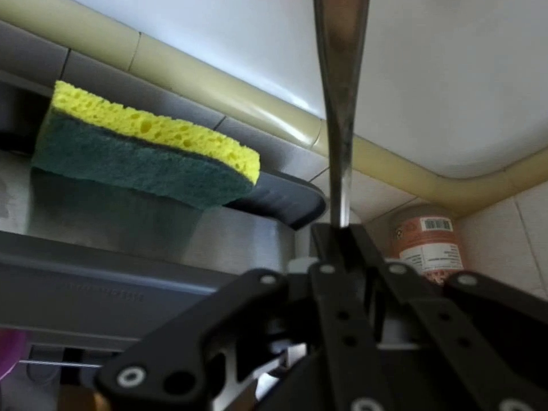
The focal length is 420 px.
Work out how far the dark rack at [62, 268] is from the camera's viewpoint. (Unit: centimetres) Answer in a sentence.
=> In camera coordinates, the dark rack at [62, 268] has a depth of 23.1 cm.
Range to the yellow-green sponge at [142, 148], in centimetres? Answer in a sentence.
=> The camera is separated from the yellow-green sponge at [142, 148] by 21.5 cm.
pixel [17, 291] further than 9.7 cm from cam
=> yes
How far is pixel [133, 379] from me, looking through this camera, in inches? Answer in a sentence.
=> Pixel [133, 379] has a depth from the camera of 3.3 in.
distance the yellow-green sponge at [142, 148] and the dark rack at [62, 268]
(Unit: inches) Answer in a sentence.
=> The straight-line distance between the yellow-green sponge at [142, 148] and the dark rack at [62, 268] is 3.3 in.
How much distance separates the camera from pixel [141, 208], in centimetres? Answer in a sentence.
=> From the viewpoint of this photo, pixel [141, 208] is 27.3 cm away.
